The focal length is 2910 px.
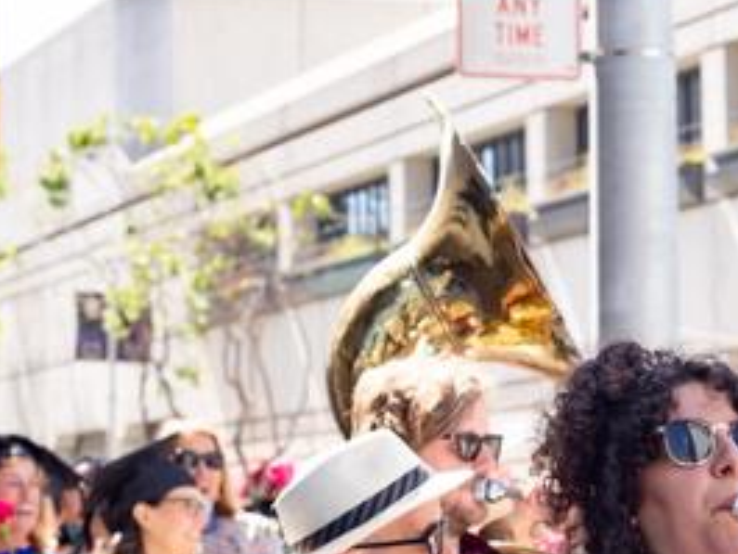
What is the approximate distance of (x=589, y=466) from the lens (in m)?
3.86

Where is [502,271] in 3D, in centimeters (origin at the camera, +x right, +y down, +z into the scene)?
(33, -1, 713)

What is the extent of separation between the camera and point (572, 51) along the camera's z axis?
8.77 m

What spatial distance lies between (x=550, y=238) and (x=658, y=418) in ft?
131

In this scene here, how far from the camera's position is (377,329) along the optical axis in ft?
23.3

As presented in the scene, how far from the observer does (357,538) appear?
479 cm

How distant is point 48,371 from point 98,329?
18244 millimetres

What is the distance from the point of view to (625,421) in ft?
12.5

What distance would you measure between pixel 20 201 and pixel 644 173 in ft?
231

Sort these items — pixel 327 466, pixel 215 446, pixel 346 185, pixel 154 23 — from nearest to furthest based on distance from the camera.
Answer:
pixel 327 466 → pixel 215 446 → pixel 346 185 → pixel 154 23

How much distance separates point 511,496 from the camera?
203 inches

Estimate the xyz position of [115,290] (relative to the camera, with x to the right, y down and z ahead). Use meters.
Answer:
(-4.87, 0.28, 56.68)

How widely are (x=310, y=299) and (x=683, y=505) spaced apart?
5162cm

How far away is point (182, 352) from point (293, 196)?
814 centimetres

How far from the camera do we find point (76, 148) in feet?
186

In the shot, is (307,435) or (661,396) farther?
(307,435)

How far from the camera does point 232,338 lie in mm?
57441

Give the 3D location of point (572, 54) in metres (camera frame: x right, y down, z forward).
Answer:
(0.61, -0.67, 8.78)

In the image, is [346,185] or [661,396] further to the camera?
[346,185]

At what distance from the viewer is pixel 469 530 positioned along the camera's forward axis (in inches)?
238

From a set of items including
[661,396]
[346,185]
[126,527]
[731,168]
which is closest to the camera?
[661,396]

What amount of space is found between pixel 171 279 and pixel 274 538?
2034 inches

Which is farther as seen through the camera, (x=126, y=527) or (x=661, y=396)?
(x=126, y=527)
